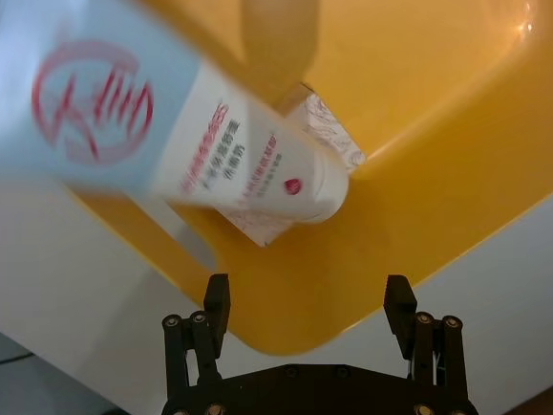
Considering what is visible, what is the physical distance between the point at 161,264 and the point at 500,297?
0.396 metres

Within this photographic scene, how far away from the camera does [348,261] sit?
9.91 inches

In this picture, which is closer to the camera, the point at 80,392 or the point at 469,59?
the point at 469,59

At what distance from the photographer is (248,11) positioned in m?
0.242

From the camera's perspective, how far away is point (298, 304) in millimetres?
246

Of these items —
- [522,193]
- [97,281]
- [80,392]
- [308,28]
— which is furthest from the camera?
[80,392]

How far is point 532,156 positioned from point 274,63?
17.6 centimetres

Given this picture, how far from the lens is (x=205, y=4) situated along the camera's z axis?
0.235 meters

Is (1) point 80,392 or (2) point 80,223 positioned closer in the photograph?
(2) point 80,223

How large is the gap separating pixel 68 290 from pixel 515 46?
41.1cm

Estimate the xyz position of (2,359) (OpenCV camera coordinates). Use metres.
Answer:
(-0.780, 0.431, 1.074)

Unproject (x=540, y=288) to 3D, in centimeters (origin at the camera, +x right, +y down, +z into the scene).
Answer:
(30.6, 9.4, 42.3)

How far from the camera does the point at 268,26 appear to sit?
0.814 feet

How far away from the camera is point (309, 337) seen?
225 millimetres

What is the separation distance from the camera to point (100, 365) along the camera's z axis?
37.3 cm

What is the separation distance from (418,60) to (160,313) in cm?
30.7

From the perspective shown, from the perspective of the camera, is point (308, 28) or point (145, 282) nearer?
point (308, 28)

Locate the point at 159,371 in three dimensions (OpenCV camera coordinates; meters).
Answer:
(-0.121, 0.171, 0.390)

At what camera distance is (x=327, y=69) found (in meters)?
0.268

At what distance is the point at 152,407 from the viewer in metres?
0.417

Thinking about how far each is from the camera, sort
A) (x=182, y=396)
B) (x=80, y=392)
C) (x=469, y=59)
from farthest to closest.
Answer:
(x=80, y=392), (x=469, y=59), (x=182, y=396)

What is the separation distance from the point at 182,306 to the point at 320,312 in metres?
0.165

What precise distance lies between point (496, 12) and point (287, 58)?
156mm
